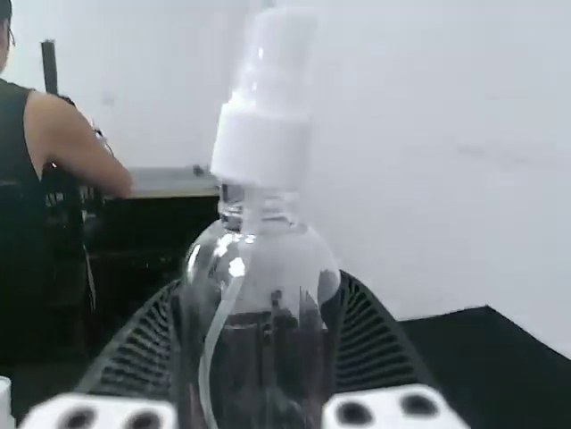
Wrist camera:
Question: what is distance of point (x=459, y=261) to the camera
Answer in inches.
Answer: 26.1 inches.

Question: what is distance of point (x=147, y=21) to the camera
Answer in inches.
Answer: 63.5 inches.

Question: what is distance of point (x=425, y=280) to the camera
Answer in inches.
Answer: 29.2 inches.

